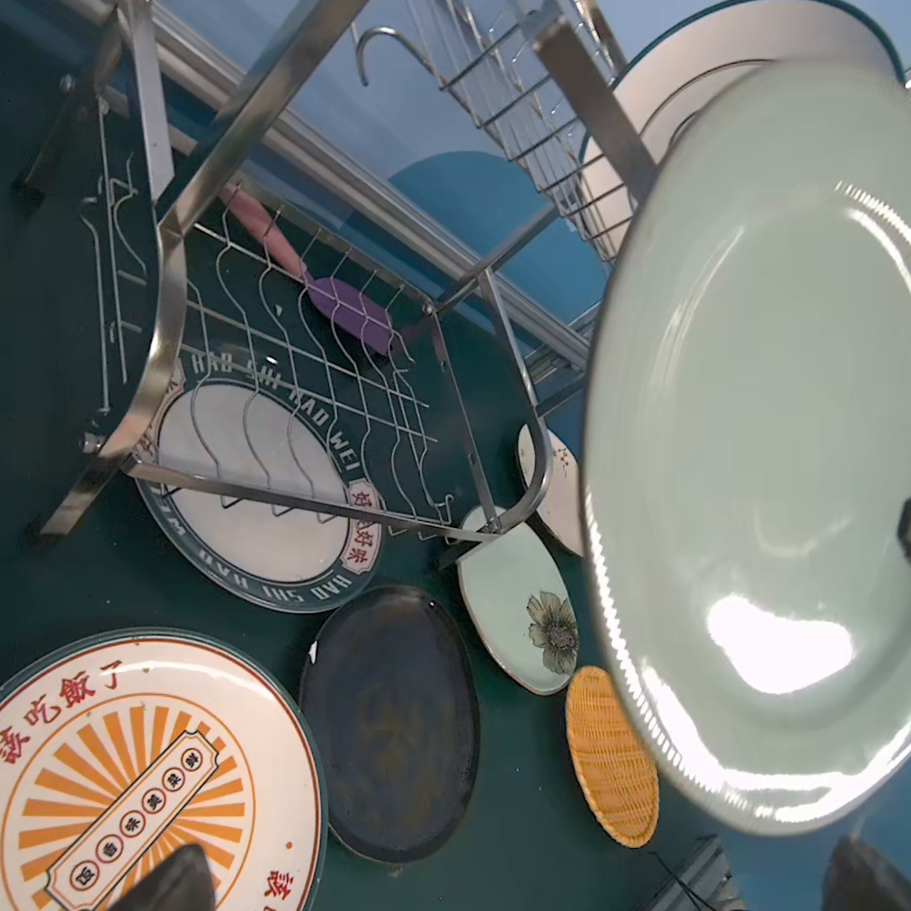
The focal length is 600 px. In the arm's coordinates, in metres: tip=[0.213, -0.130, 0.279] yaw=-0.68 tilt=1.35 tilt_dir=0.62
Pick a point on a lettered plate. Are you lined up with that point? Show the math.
Lettered plate: at (267, 541)
Where the gripper would land, going straight down: below the picture
Gap right in the picture ≈ 0.055 m
Gap up in the picture ≈ 0.253 m
Picture right, in the arm's axes = (cos(yaw), sin(yaw)) = (cos(-0.68), sin(-0.68)) = (0.778, -0.629)
Picture up, in the arm's axes = (-sin(yaw), cos(yaw)) = (0.629, 0.778)
Move = gap right × picture right + gap up × picture up = 0.055 × (0.778, -0.629) + 0.253 × (0.629, 0.778) = (0.202, 0.162) m
Target = tip + move = (0.213, -0.130) + (0.202, 0.162) = (0.415, 0.032) m
Distance to move = √(0.202² + 0.162²) = 0.259 m
Lined up (within 0.02 m)? 0.259 ≥ 0.02, so no
